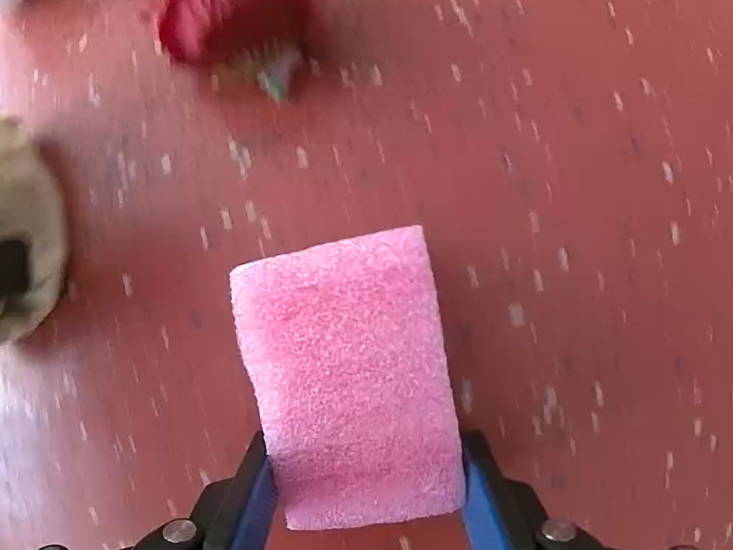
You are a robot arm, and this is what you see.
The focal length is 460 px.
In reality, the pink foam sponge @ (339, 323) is 46 mm wide.
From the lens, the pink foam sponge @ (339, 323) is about 105 mm away.
